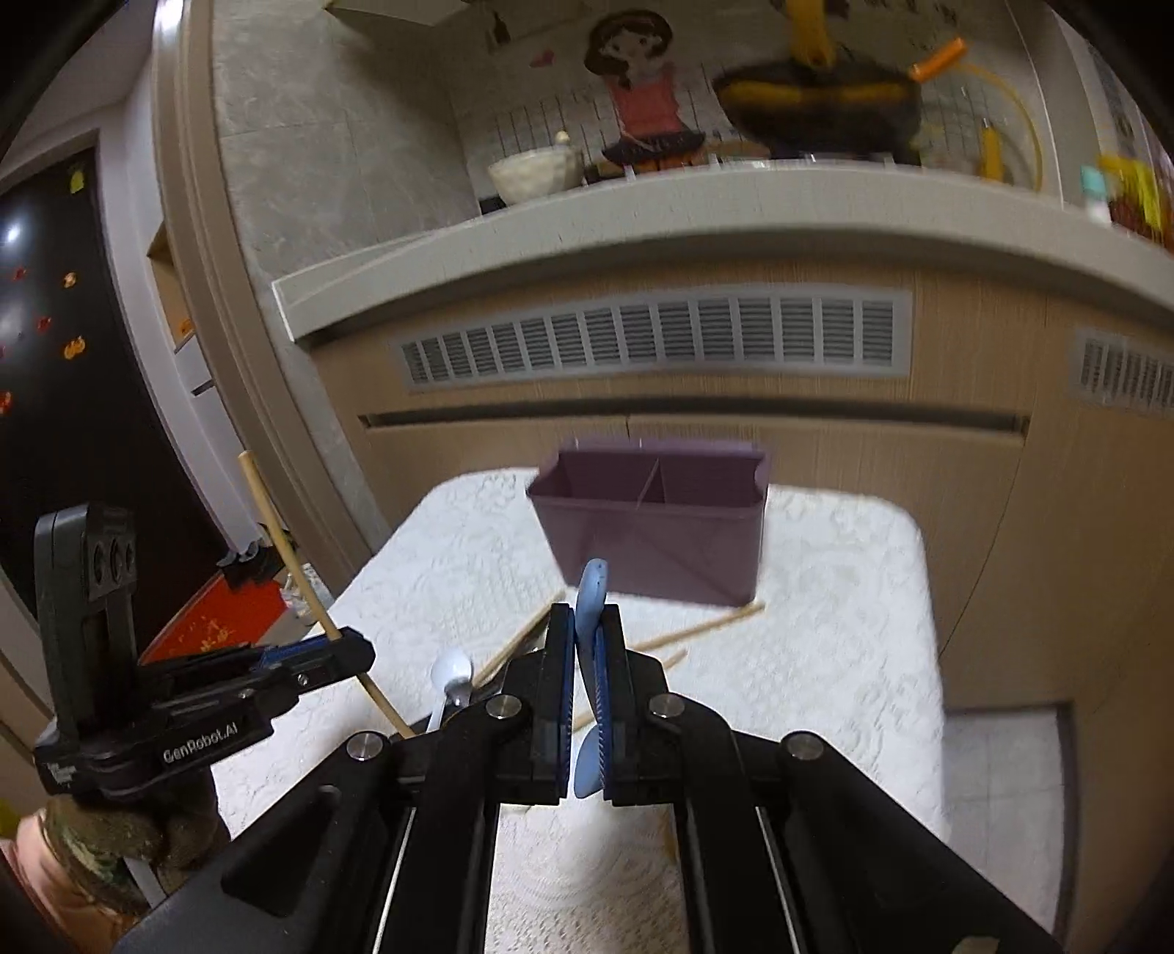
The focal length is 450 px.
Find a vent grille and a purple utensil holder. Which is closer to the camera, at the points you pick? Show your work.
Vent grille: pixel (784, 329), depth ≈ 35.4 cm
Purple utensil holder: pixel (670, 514), depth ≈ 30.8 cm
Compare the depths: 30.8 < 35.4
Answer: purple utensil holder
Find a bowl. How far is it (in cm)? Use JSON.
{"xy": [536, 173], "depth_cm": 41.0}
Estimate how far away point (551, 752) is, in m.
0.071
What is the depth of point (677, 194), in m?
0.300
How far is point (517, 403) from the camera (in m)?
0.535
